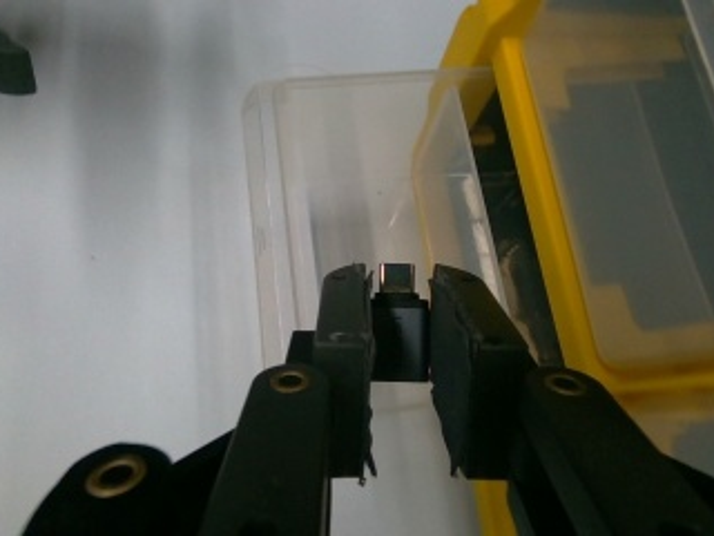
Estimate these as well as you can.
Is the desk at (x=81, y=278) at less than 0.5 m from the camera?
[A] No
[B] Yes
[B]
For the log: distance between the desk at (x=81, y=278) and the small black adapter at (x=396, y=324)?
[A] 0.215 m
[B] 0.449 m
[A]
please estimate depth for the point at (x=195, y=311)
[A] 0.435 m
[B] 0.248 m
[B]
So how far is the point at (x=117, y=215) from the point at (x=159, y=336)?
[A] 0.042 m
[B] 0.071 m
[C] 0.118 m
[B]
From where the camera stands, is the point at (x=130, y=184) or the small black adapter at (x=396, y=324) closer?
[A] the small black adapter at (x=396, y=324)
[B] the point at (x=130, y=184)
[A]
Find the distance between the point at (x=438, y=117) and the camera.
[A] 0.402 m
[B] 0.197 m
[B]
